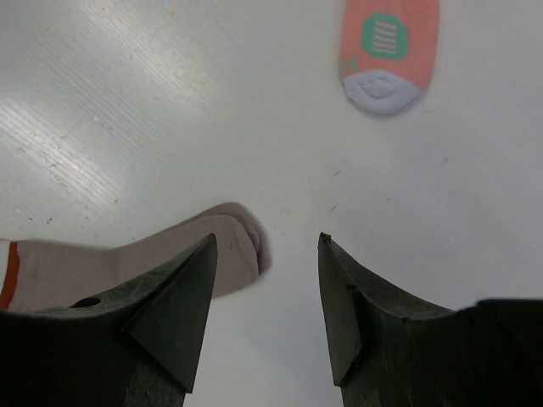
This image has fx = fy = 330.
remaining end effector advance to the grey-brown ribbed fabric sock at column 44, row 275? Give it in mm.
60 mm forward.
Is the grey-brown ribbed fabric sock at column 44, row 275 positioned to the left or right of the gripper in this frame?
The grey-brown ribbed fabric sock at column 44, row 275? left.
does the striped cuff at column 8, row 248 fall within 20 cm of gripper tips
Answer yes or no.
No
